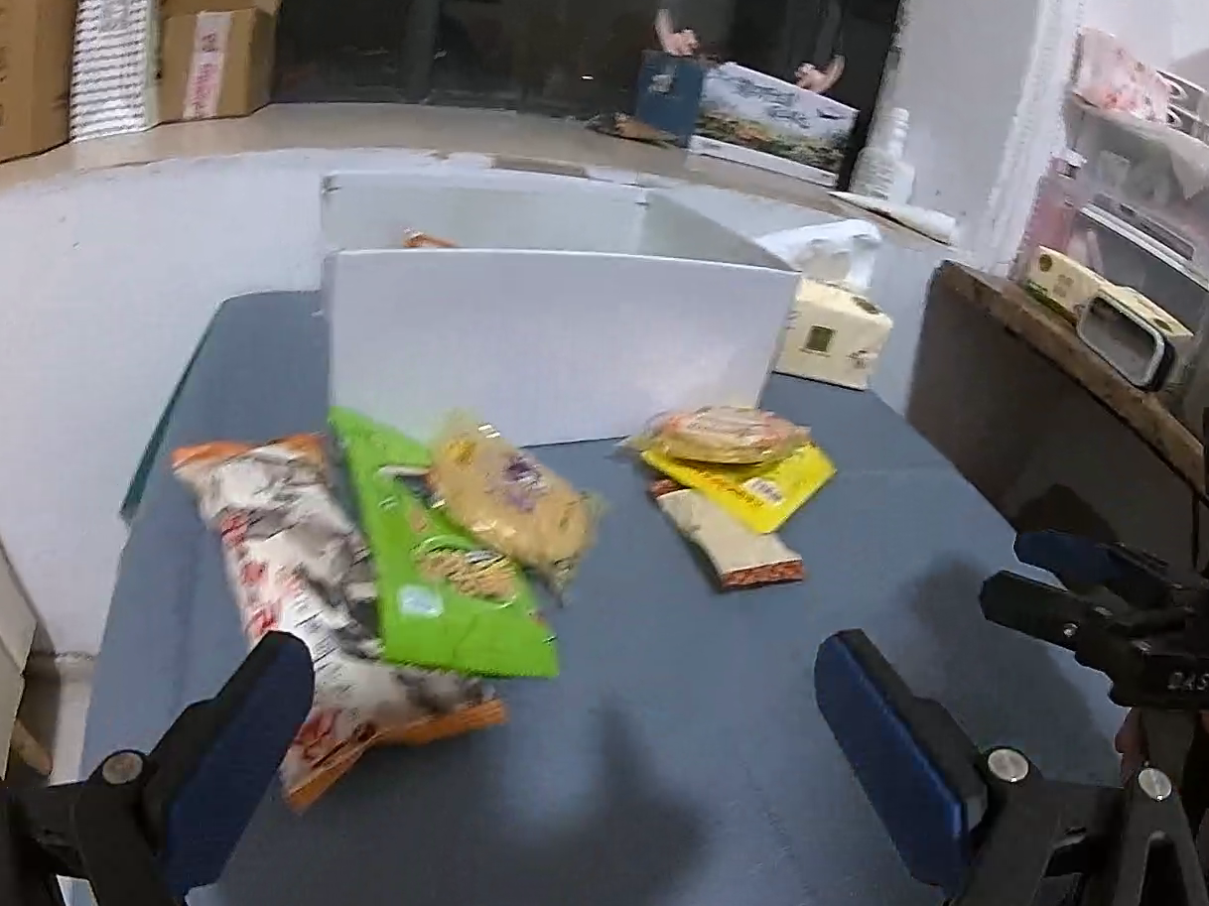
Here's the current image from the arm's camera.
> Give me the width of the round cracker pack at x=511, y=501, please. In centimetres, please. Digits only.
8.6
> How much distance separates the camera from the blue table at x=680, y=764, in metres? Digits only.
0.209
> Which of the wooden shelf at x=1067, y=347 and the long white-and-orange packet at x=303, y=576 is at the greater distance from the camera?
wooden shelf
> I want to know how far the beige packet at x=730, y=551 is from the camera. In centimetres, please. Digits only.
29.1
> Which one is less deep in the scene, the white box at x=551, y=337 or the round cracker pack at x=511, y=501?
round cracker pack
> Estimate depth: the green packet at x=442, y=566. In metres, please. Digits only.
0.236
